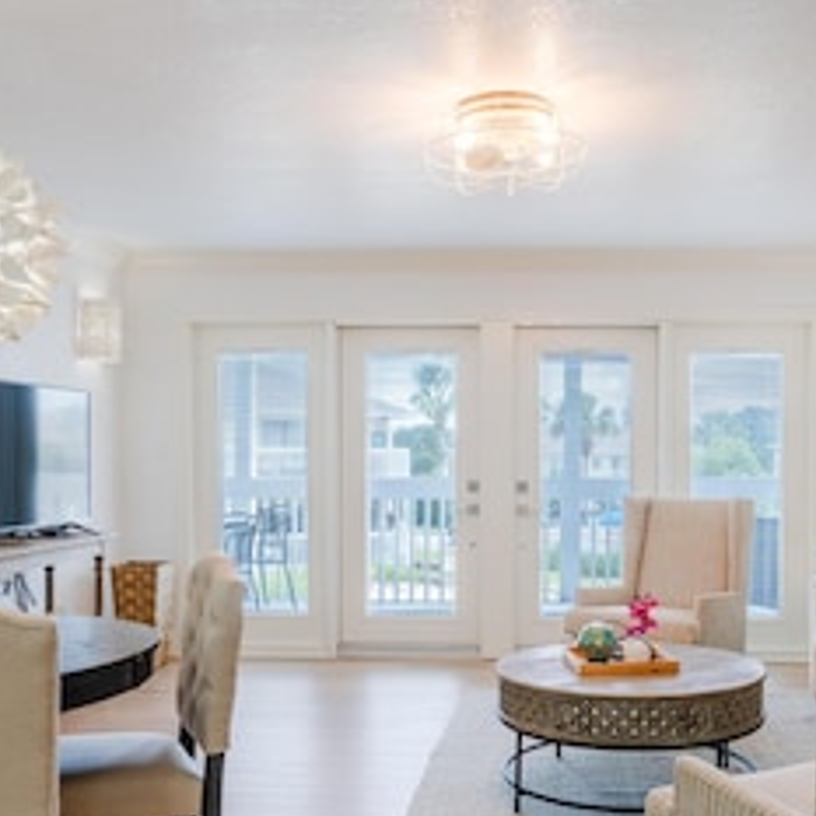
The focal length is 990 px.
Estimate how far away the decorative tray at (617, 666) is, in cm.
324.0
